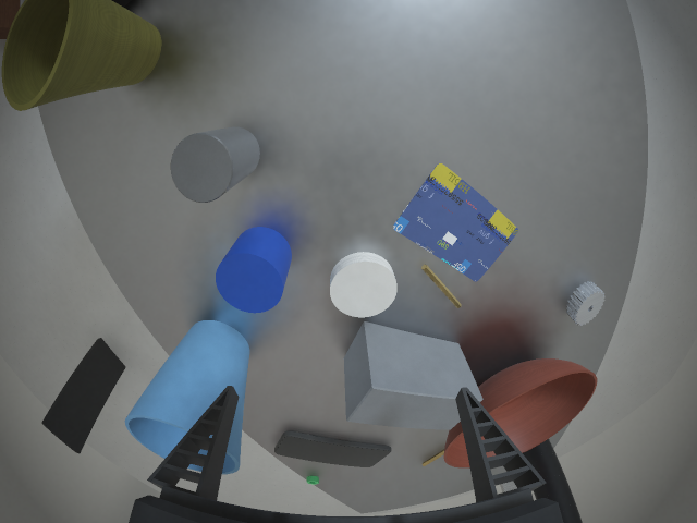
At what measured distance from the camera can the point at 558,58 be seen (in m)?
0.129

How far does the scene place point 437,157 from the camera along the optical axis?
167 millimetres

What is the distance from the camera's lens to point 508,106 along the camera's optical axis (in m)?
0.149

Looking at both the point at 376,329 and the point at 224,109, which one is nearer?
the point at 224,109

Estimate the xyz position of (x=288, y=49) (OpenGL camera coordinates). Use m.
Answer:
(-0.035, 0.121, -0.132)

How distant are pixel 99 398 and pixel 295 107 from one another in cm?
182.3

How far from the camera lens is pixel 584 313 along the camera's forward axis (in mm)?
218

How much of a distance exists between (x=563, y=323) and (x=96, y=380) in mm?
1923

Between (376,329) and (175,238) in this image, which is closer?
(175,238)

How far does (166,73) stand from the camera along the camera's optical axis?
5.12 inches

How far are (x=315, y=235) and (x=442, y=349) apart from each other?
142mm

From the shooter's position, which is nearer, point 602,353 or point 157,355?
point 602,353

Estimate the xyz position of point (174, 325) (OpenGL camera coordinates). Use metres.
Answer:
(-0.157, -0.058, -0.224)

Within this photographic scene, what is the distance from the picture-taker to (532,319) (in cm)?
23.9

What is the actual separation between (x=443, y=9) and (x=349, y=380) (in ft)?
0.877

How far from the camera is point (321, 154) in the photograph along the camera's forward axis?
0.164m

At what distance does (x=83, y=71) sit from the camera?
0.069m
